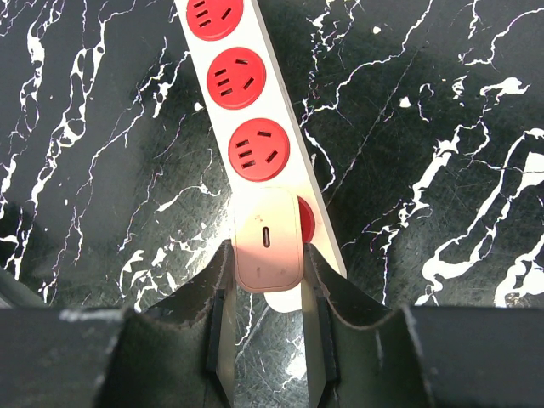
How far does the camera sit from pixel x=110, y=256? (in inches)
Depth: 9.9 in.
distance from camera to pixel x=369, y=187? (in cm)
20.4 cm or so.
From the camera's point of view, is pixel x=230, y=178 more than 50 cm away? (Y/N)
N
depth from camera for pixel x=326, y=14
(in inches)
8.3 in from the camera.
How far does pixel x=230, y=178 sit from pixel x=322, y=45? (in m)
They're about 0.104 m apart.
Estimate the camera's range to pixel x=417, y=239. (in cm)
It's about 19.7 cm away.
